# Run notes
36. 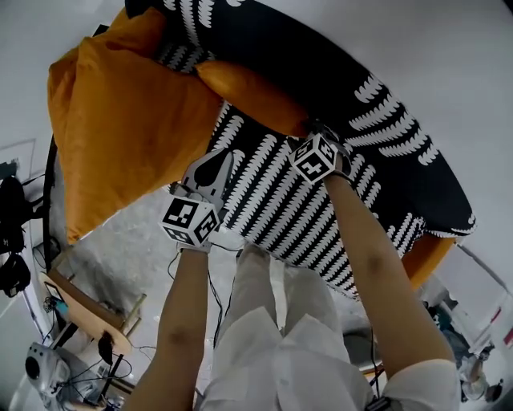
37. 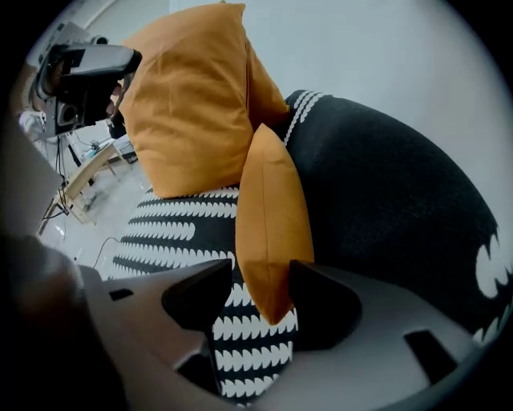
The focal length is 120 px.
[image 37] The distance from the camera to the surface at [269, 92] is 32.0 centimetres.
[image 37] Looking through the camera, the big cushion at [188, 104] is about 17.9 centimetres away.
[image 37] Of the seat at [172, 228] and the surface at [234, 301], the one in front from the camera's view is the surface at [234, 301].
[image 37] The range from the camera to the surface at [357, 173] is 13.8 centimetres.
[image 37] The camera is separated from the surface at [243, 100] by 23.9 centimetres.
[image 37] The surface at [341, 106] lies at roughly 17.9 centimetres from the camera.
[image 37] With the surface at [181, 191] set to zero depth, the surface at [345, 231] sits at -14.9 centimetres.
